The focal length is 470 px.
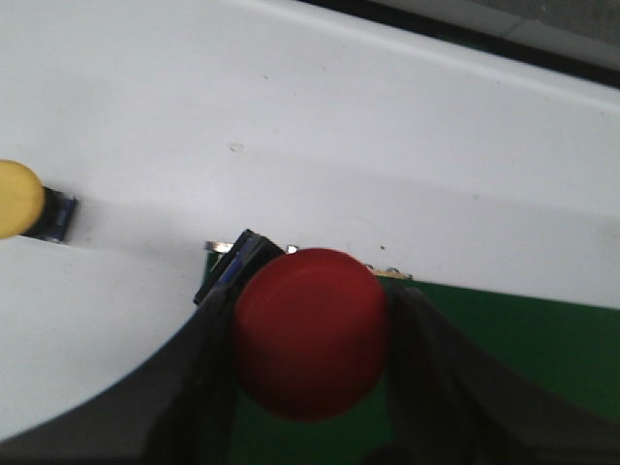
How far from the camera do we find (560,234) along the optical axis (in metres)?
0.366

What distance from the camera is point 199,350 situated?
8.8cm

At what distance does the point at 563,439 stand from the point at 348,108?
30.0 cm

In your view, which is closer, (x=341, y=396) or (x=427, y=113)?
(x=341, y=396)

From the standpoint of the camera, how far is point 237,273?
5.74 inches

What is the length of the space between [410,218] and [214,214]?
0.452ft

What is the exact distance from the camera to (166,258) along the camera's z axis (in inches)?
11.87

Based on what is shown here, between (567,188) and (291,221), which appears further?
(567,188)

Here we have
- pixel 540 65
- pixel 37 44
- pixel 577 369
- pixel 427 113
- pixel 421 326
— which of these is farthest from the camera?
pixel 540 65

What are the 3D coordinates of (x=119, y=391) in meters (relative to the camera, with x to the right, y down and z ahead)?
(-0.029, 0.028, 0.074)

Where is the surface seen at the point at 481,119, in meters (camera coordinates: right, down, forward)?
(0.131, -0.070, 0.365)

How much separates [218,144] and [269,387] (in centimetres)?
23.7

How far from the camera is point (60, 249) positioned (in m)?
0.290

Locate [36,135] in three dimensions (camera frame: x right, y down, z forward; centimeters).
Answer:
(-16.9, -4.7, 29.5)

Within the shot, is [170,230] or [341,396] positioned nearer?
[341,396]

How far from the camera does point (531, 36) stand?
35.5cm

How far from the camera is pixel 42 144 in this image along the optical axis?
295mm

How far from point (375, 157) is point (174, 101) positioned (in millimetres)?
143

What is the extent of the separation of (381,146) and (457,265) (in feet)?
0.336

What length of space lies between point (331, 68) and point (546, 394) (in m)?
0.301

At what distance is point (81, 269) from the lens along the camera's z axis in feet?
0.954

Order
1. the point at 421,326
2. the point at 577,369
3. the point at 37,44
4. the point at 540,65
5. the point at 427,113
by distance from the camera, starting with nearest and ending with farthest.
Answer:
the point at 421,326 < the point at 577,369 < the point at 37,44 < the point at 427,113 < the point at 540,65

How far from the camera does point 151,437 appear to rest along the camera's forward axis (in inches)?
2.39
